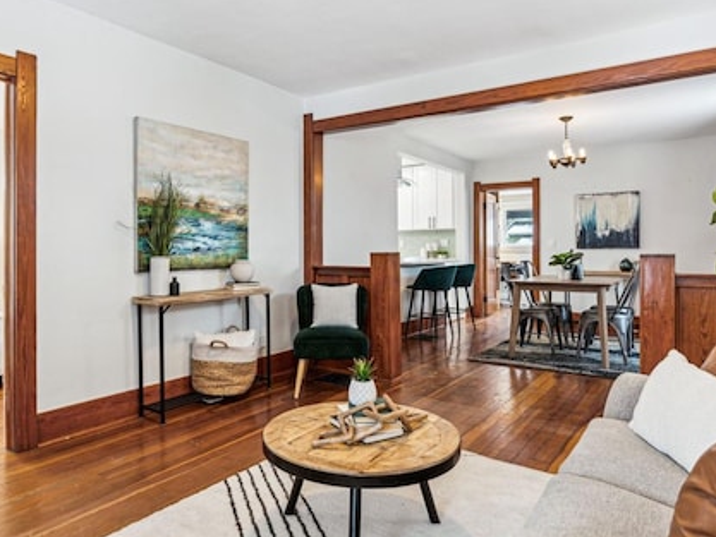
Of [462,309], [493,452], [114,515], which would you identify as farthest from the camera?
[462,309]

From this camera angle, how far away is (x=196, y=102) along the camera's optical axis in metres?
3.99

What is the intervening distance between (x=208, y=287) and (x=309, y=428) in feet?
7.56

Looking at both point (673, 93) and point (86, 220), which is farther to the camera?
point (673, 93)

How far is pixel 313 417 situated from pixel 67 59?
8.61ft

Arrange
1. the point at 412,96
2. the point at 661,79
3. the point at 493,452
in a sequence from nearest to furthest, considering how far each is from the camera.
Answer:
the point at 493,452
the point at 661,79
the point at 412,96

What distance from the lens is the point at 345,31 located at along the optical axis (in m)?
3.59

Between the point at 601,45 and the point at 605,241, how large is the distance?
4.65 metres

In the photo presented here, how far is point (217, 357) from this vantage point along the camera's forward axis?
379 centimetres

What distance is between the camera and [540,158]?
8.31 m

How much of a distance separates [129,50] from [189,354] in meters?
2.17

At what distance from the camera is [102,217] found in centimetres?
334

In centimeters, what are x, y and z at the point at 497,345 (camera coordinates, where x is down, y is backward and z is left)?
(89, -629, -157)

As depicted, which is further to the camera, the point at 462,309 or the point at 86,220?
the point at 462,309

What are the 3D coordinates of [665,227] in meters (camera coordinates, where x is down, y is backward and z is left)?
(-0.55, -7.58, -4.10)

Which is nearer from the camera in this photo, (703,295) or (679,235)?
(703,295)

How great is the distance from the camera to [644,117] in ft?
20.4

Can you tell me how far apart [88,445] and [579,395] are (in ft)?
11.4

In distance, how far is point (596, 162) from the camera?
26.2 ft

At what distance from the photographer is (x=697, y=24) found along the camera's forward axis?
11.6 feet

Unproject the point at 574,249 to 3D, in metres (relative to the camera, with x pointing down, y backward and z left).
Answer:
(-0.27, -8.13, -3.13)

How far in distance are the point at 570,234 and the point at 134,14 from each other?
6747 millimetres

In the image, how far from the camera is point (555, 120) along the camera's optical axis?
629 cm
